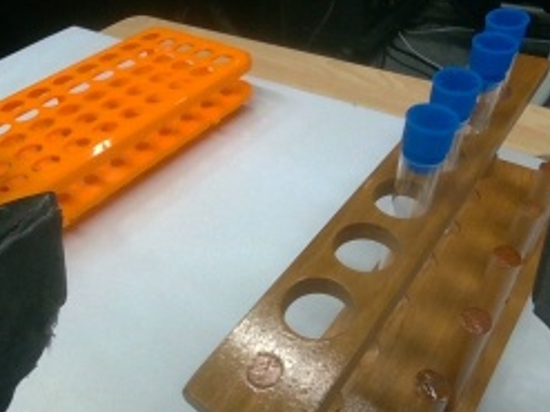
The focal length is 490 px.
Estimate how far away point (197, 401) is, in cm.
13.3
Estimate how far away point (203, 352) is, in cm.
23.9
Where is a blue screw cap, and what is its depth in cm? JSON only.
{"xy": [493, 54], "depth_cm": 18.1}
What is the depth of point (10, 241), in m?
0.07
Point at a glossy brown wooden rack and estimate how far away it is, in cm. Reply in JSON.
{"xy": [375, 386], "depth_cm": 20.1}
